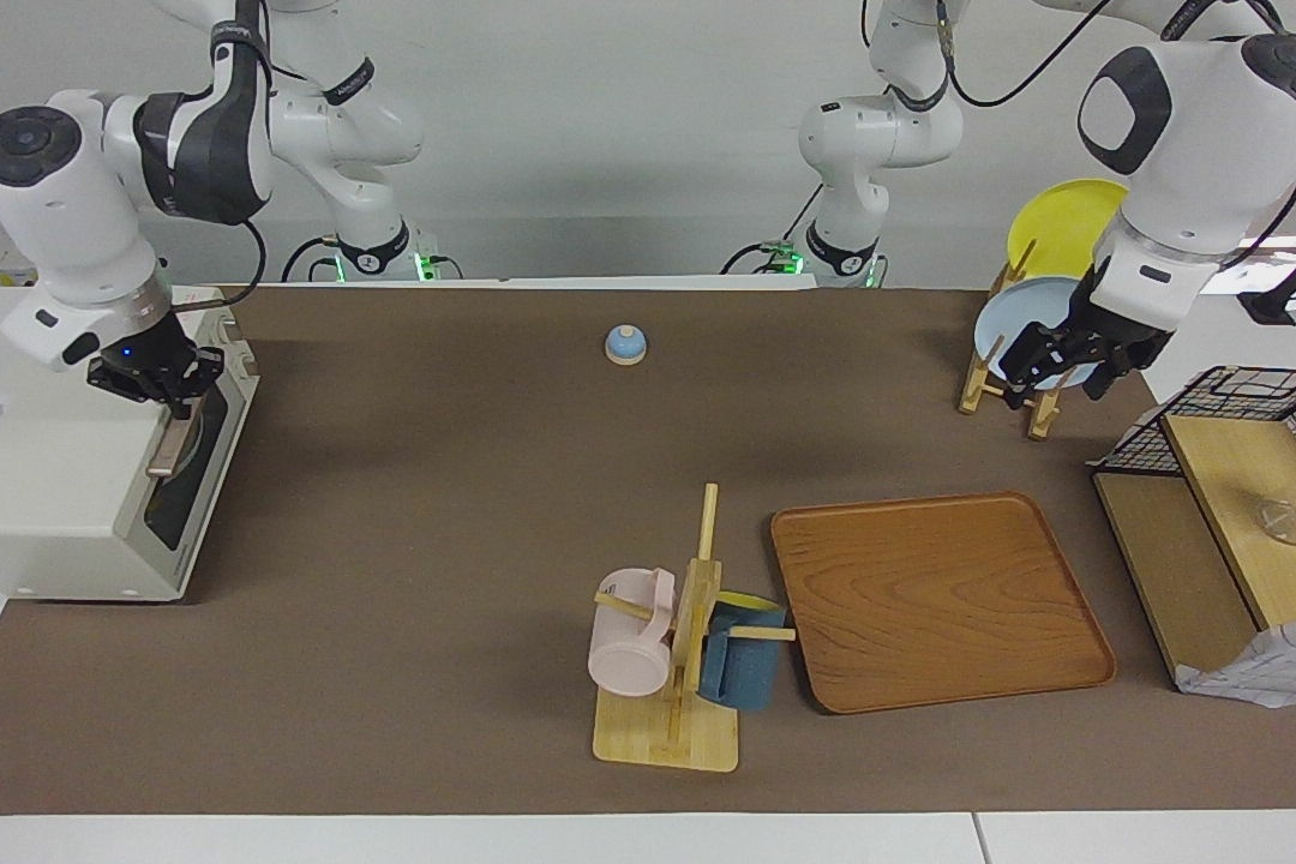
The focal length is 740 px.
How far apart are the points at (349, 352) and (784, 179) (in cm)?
117.9
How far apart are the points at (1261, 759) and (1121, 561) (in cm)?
24.9
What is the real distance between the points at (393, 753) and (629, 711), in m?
0.266
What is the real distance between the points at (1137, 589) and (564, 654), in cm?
73.1
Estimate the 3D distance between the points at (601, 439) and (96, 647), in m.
0.675
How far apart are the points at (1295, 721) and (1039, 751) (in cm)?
31.8
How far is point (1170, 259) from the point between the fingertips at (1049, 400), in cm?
21.0
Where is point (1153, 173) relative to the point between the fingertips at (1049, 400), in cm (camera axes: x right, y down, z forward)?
-3.4, -16.6, -19.0
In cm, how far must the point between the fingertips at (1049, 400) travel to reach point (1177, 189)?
25.7
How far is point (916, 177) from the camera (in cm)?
183.3
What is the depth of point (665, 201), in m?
1.853
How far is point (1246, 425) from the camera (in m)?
0.904
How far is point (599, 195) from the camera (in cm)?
183.9
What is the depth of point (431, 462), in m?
1.041
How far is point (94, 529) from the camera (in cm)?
74.6
